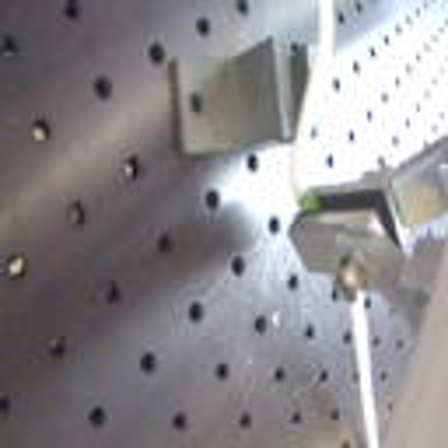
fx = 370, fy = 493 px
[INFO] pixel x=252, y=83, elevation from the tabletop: 15 millimetres
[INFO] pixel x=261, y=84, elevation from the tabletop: 20 millimetres
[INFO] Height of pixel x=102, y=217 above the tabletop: 0 millimetres
